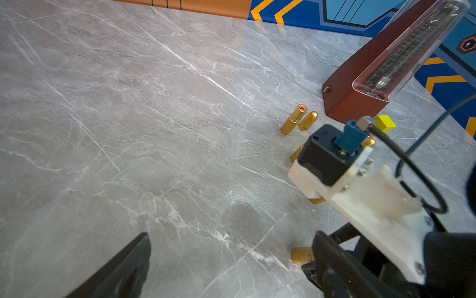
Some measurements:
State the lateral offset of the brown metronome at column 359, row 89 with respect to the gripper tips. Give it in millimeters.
Right 239 mm
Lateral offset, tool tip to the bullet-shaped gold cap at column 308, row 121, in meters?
Right 0.138 m
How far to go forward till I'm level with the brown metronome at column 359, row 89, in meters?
0.262 m
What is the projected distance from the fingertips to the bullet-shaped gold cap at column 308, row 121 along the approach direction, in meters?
0.228 m
